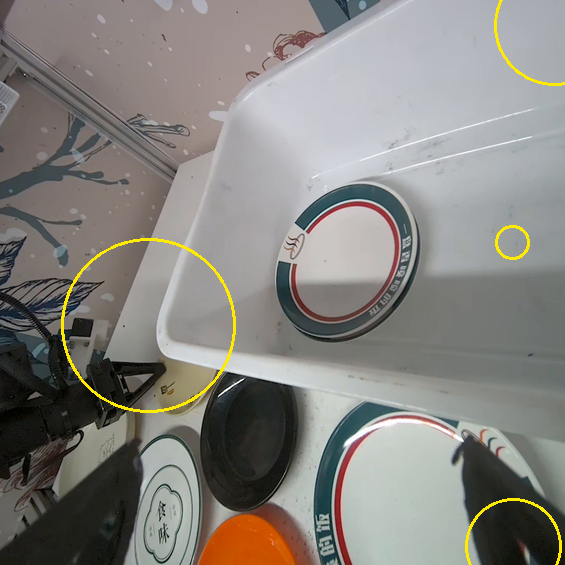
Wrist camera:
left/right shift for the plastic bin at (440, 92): right by 14.5 cm
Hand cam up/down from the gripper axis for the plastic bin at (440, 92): up
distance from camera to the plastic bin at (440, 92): 32.8 cm
